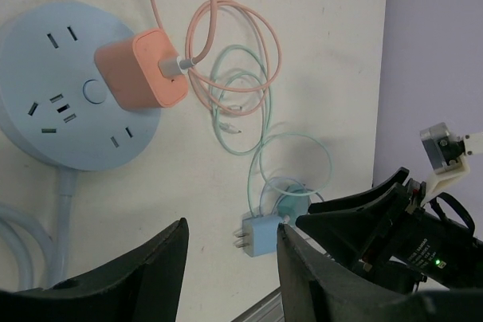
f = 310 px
**Question:** Would sliding the round power strip a little rightward in the image bring it nearer to the orange plug at (127, 62)?
**Answer:** Yes.

**Question:** Suppose a leash fixed at the camera lets a toy go as far as the round power strip at most. Could the toy get to the charger plug at (258, 233)?
**Answer:** No.

**Question:** Suppose a sound pulse were emitted from the camera. Which would it hit sooner, the charger plug at (258, 233) or the round power strip?
**Answer:** The round power strip.

**Question:** When shrinking the frame from the right edge only, which survives the crop longest, the round power strip or the orange plug at (127, 62)?
**Answer:** The round power strip.

